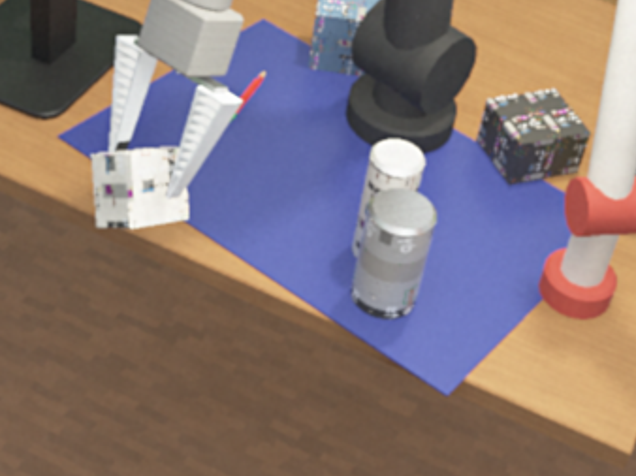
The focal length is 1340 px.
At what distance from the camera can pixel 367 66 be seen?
4.873 ft

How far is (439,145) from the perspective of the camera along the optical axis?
152.2 centimetres

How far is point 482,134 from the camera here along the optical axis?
5.033 ft

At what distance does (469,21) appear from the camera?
173.9 cm

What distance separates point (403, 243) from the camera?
1.248 metres

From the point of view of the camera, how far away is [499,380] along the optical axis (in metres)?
1.287

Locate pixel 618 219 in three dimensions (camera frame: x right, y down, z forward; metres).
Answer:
(0.288, -0.018, 1.274)

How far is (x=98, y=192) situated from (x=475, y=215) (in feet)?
1.430

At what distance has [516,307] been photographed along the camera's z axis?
1359mm

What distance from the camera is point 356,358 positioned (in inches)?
85.31

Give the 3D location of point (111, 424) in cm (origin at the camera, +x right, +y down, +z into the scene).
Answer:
(-30.3, 27.5, 201.2)
